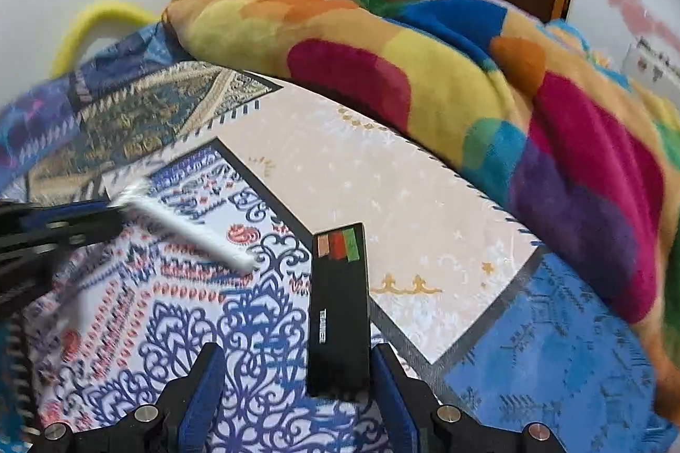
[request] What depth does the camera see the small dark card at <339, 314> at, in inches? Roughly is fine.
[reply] 5
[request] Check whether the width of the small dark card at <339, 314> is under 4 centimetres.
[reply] yes
